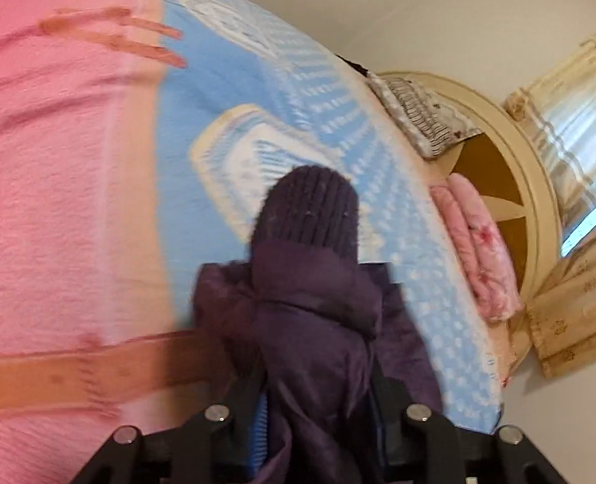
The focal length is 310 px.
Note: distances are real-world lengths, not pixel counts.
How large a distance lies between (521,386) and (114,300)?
156.3 centimetres

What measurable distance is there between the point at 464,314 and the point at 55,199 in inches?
35.52

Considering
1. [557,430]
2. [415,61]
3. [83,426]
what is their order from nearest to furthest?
[83,426]
[557,430]
[415,61]

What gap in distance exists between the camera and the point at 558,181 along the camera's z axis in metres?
1.07

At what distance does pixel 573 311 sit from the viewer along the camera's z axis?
0.91m

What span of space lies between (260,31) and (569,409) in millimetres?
1911

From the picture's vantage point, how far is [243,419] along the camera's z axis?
0.235 ft

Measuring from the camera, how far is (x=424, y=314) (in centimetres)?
56.2

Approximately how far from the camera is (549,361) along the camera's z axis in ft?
3.21

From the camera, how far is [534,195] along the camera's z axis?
114.5 cm

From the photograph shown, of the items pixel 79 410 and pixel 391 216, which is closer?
pixel 79 410

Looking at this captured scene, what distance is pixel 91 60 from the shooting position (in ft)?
0.93

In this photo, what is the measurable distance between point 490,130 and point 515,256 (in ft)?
2.15

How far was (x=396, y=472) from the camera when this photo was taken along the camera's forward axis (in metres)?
0.06

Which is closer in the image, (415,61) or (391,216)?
(391,216)

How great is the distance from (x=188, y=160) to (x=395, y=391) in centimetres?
33.9

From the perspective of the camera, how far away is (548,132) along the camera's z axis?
3.685 feet

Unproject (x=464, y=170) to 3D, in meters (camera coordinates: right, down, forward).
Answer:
(0.836, -0.383, 1.406)

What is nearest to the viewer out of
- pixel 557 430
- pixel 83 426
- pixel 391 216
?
pixel 83 426

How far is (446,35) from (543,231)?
1.36m

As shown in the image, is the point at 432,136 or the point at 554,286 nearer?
the point at 554,286

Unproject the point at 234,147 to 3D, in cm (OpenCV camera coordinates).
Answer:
(-8.8, -13.1, 41.6)

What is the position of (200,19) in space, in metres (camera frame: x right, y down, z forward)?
(-0.230, -0.517, 0.560)
